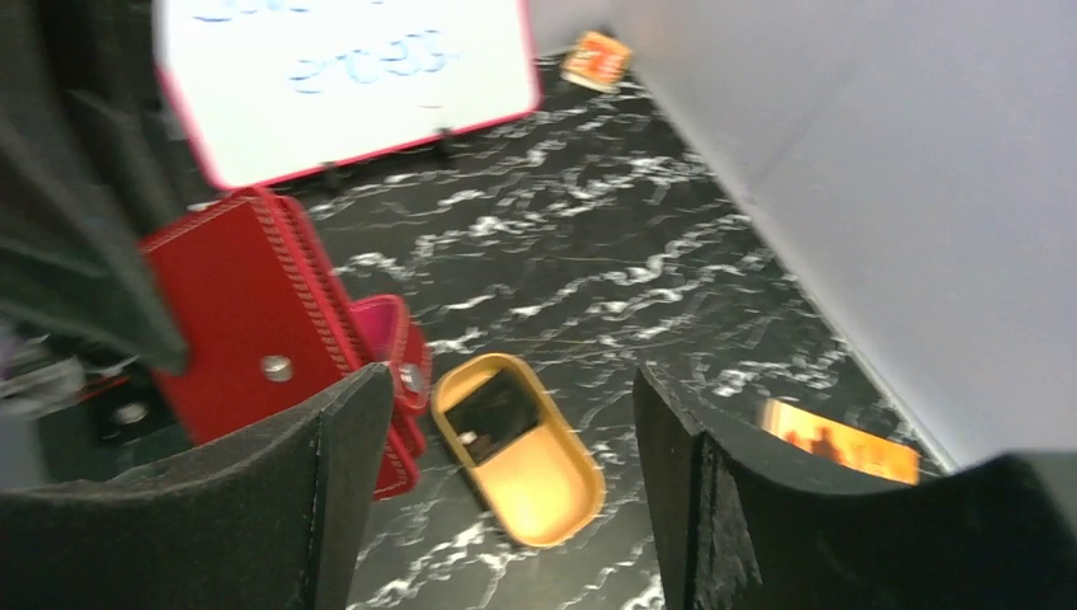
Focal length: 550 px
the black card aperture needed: 3.3 inches
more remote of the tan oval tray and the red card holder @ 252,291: The tan oval tray
